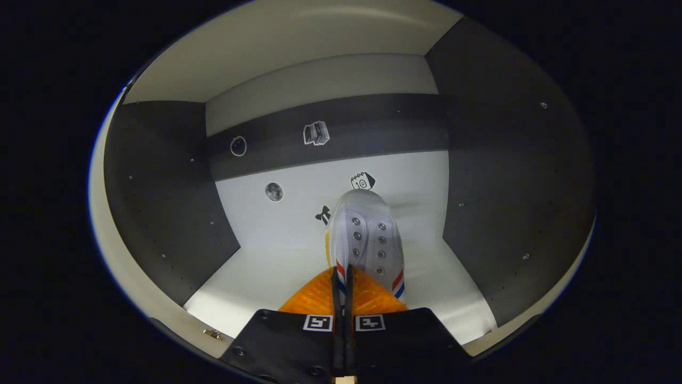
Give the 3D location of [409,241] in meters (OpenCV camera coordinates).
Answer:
(0.142, 0.109, 0.323)

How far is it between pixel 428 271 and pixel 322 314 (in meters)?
0.241

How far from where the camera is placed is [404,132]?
24.9 cm

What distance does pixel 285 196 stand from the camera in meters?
0.308

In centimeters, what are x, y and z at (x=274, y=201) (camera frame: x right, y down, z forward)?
(-13.3, 1.2, 31.4)

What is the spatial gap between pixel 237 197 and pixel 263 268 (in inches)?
7.14

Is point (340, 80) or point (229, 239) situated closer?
point (340, 80)

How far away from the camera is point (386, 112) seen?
24.0 centimetres

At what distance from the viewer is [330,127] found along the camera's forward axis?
257 mm

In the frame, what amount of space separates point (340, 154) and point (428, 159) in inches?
6.01

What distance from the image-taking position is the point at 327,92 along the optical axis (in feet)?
0.767

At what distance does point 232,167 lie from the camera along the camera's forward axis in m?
0.295

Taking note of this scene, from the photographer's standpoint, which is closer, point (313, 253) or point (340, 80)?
point (340, 80)

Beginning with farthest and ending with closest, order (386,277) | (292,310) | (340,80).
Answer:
(340,80) > (386,277) > (292,310)

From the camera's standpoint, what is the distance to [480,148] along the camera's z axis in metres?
0.155

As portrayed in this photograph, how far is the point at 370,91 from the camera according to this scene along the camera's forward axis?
228 millimetres

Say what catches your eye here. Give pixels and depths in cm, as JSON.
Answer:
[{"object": "white shoe", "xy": [365, 234], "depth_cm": 15.3}]

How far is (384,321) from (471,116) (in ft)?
0.846
